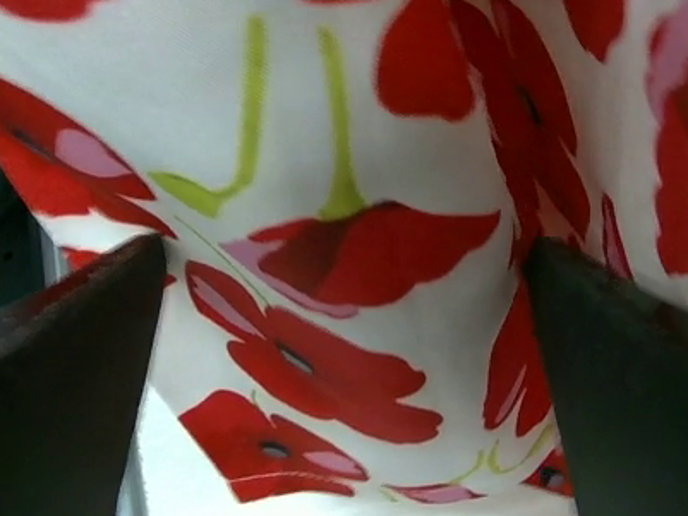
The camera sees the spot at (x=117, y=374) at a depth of 13.1 cm.
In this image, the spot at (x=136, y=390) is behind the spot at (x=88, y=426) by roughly 2.0 cm.
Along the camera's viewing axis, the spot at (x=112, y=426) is 13.1 cm out.
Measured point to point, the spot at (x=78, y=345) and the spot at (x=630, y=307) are 9.2 cm apart.
